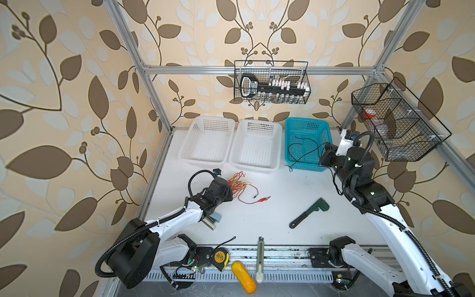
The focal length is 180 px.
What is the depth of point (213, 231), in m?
0.82
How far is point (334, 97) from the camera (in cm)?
107.2
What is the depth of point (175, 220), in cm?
51.0
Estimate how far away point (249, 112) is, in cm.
115.7
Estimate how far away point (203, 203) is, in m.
0.63
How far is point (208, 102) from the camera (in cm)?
109.4
